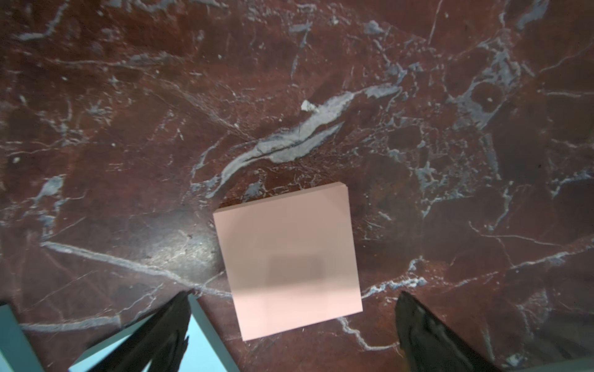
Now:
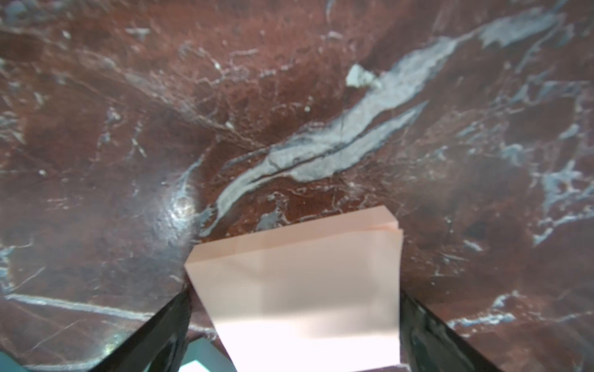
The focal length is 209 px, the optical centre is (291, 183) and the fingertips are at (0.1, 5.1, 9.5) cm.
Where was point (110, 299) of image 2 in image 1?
[126, 251]
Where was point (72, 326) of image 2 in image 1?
[84, 277]
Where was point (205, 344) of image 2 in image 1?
[194, 300]
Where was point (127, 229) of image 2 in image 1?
[157, 189]
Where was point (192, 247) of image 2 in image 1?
[199, 206]
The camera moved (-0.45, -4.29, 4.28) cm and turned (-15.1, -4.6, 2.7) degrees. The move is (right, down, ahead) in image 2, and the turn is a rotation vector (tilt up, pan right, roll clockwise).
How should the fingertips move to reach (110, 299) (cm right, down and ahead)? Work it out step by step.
In image 1: (126, 251)
Lens distortion: small
Corrected for the turn = (126, 251) rotated by (15.1, 4.6, -2.7) degrees = (161, 198)
Disparity in y = 198 - 299 = -101 px
Pixels from centre = 198 - 183 = 15 px
Depth = (focal length * move down - pixels from centre * move ahead) / disparity = (209 * (-4.29) - 15 * 4.28) / (-101) = (-896.61 - 64.2) / (-101) = -960.81 / (-101) = 9.5 cm
Right of the camera: about -8.3 cm
Down from the camera: about 5.0 cm
From the fingertips = (right, down, depth) - fingertips = (-8.3, 5.0, 9.5) - (0.1, 5.1, 9.5) = (-8.4, -0.1, 0.0) cm
Between the fingers? no
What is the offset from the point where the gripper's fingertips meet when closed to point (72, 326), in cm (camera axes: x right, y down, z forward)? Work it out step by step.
In image 1: (84, 277)
Lens distortion: small
Corrected for the turn = (84, 277) rotated by (15.1, 4.6, -2.7) degrees = (132, 220)
Disparity in y = 220 - 326 = -106 px
Pixels from centre = 220 - 183 = 37 px
Depth = (focal length * move down - pixels from centre * move ahead) / disparity = (209 * (-4.29) - 37 * 4.28) / (-106) = (-896.61 - 158.36) / (-106) = -1054.97 / (-106) = 10.0 cm
Right of the camera: about -10.5 cm
Down from the camera: about 6.4 cm
From the fingertips = (right, down, depth) - fingertips = (-10.5, 6.4, 10.0) - (0.1, 5.1, 9.5) = (-10.6, 1.3, 0.5) cm
Between the fingers? no
